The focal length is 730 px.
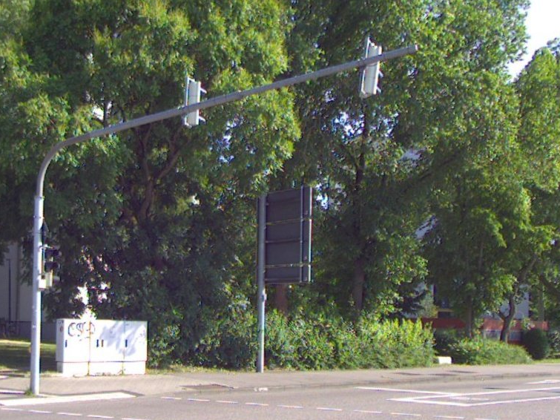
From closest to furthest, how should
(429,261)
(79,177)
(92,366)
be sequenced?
(79,177) < (92,366) < (429,261)

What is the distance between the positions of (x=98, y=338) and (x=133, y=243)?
12.1 ft

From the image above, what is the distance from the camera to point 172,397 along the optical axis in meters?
14.2

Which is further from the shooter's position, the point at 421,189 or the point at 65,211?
the point at 421,189

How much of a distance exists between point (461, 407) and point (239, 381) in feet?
20.0

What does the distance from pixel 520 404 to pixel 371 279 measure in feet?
52.5

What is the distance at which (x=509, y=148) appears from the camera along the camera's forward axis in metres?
32.4

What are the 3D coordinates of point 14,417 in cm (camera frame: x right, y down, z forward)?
(-403, 303, 1048)

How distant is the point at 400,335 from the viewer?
30125mm

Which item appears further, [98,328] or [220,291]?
[220,291]

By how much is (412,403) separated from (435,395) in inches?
76.2

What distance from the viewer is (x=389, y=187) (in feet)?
99.3

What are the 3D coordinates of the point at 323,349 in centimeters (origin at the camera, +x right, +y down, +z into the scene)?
(150, 471, 2615)

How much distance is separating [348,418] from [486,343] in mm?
25492

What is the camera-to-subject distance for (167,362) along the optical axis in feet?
68.5

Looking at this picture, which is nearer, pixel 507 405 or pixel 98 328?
pixel 507 405

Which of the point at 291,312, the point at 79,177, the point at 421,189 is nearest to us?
the point at 79,177

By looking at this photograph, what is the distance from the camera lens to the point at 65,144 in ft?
55.8

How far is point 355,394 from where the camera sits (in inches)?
625

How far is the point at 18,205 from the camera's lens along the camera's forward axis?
17.3m

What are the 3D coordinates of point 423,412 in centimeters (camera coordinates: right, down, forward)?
(234, 325, 1265)

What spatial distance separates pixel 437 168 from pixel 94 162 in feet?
58.5

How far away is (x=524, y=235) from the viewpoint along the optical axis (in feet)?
124
